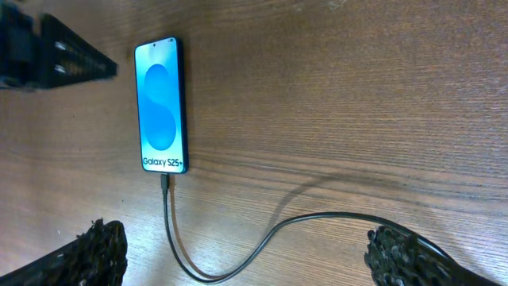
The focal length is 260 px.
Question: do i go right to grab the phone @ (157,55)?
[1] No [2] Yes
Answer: 1

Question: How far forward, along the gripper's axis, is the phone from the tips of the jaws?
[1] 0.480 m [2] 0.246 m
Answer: 2

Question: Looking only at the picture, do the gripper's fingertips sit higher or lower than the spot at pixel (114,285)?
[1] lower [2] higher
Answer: 2

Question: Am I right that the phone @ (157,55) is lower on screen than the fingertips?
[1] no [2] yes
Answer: 1

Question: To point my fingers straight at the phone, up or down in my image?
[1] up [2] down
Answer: 1

